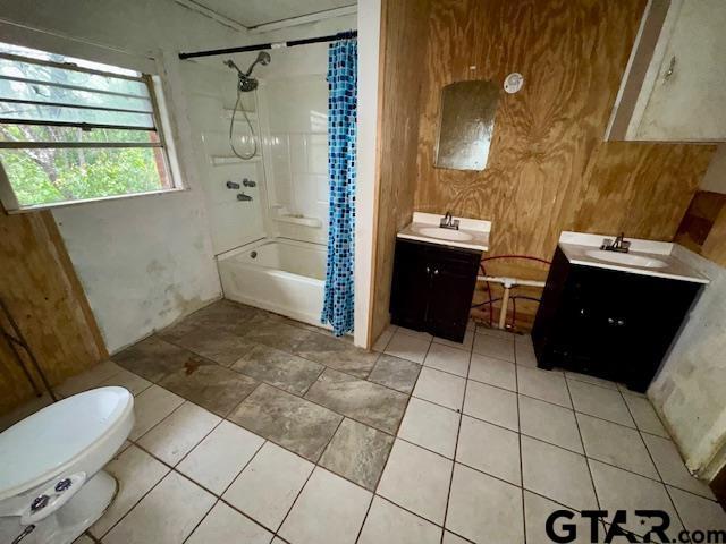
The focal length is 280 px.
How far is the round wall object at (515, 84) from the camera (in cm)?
193.5
